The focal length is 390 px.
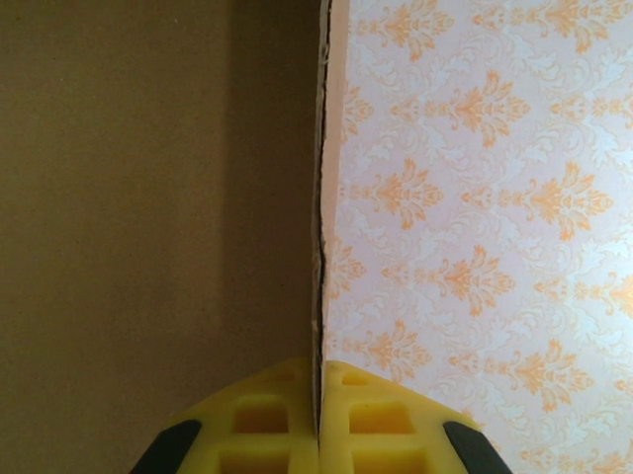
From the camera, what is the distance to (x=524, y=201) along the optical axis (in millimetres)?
311

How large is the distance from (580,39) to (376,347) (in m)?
0.30

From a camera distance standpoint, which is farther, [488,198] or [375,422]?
[488,198]

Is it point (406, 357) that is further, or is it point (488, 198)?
point (406, 357)

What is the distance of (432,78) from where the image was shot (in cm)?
32.5

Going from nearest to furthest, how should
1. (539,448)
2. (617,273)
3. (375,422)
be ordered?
(375,422) < (617,273) < (539,448)

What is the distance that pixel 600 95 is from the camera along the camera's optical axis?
29.1 cm

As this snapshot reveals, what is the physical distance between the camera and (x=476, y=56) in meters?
0.31

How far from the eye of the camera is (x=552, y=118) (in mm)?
302

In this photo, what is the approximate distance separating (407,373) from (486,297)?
9.7cm

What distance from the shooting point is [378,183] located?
34.3cm

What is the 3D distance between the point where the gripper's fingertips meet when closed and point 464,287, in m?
0.27

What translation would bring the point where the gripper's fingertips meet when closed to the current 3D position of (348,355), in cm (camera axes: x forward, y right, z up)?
(26.7, 2.6, -7.9)

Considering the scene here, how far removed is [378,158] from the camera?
1.120 ft

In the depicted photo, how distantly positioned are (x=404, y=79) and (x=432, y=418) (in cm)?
31.7

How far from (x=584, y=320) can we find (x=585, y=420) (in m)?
0.08

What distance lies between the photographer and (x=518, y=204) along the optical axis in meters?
0.31

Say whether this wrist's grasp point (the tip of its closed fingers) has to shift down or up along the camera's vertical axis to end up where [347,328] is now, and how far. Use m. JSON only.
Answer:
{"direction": "down", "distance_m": 0.053}

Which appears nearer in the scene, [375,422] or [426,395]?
[375,422]

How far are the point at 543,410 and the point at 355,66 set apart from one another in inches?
13.12

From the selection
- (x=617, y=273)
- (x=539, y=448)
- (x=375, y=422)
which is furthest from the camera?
(x=539, y=448)

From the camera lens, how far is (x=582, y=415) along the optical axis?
1.013ft

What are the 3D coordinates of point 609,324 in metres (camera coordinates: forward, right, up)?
(0.299, 0.226, -0.071)

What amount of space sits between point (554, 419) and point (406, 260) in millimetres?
176

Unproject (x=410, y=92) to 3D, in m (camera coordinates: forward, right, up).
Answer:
(0.330, 0.078, 0.121)

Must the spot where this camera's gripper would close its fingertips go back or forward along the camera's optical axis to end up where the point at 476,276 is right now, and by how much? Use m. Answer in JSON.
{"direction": "forward", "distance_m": 0.232}

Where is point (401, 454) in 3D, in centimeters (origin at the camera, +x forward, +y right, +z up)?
(6.1, 1.3, -3.5)
